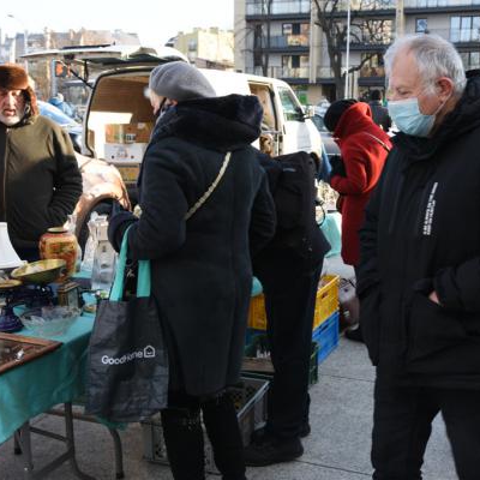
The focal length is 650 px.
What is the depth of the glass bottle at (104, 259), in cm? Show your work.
Edges: (104, 216), (100, 291)
Real span ≈ 37.8 cm
Span in the image = √((104 - 100)² + (291 - 216)²) = 75 px
Distance from the camera = focal length · real span / span in the image = 650 · 37.8 / 75 = 327.6 cm
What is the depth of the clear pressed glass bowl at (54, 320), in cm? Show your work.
Edges: (22, 319), (79, 315)
Real span ≈ 22.5 cm
Span in the image = √((79 - 22)² + (319 - 315)²) = 57 px
Distance from the camera = focal length · real span / span in the image = 650 · 22.5 / 57 = 256.6 cm
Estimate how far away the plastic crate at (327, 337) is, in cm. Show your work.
Edges: (338, 311), (319, 363)
Real span ≈ 39.5 cm
Span in the image = √((338 - 319)² + (363 - 311)²) = 55 px
Distance from the camera = focal length · real span / span in the image = 650 · 39.5 / 55 = 466.8 cm
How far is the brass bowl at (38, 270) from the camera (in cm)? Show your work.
Edges: (11, 273), (65, 270)
Real span ≈ 22.2 cm
Span in the image = √((65 - 11)² + (273 - 270)²) = 54 px
Distance from the camera = focal length · real span / span in the image = 650 · 22.2 / 54 = 267.2 cm
